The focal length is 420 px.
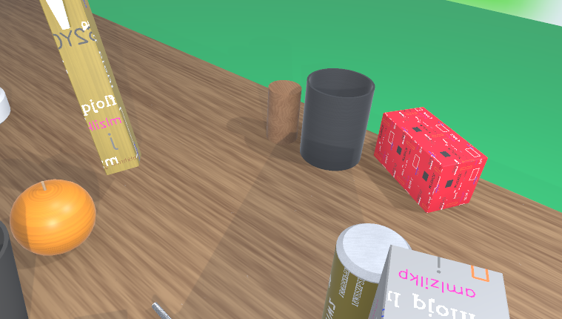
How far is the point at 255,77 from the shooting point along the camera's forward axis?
264.8cm

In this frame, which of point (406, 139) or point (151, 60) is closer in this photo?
point (406, 139)

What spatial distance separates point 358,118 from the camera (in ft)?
1.744

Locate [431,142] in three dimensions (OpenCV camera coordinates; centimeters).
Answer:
(18.4, -2.0, 51.1)

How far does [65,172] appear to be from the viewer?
53.9 cm

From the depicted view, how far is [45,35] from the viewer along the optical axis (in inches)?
35.98

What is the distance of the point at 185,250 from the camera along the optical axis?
1.463 ft

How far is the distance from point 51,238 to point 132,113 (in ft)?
1.018

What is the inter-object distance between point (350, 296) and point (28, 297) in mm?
304

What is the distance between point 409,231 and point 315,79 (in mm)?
234

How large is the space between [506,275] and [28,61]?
0.864 meters

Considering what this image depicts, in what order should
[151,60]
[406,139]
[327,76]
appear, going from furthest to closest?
[151,60], [327,76], [406,139]

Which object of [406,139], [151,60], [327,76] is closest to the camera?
[406,139]

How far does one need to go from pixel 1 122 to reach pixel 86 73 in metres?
0.293

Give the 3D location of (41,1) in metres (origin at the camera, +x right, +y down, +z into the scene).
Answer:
(-0.229, -0.151, 0.395)

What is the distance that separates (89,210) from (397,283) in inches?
13.04

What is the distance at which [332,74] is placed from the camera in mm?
582

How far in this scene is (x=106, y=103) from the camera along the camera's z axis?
43.6 centimetres

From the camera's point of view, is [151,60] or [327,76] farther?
[151,60]

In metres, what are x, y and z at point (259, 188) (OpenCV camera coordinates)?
(-0.028, 0.036, 0.536)

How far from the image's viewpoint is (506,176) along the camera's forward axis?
1.945m

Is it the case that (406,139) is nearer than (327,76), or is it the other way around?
(406,139)

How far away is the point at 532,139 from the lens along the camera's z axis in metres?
2.221
